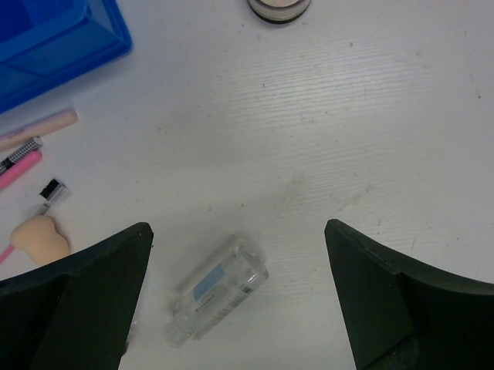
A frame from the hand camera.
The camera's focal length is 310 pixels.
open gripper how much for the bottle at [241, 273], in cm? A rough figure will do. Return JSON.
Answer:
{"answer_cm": 4}
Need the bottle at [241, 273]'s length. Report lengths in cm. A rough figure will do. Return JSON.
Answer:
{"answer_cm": 12}
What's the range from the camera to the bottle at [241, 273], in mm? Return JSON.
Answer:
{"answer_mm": 272}
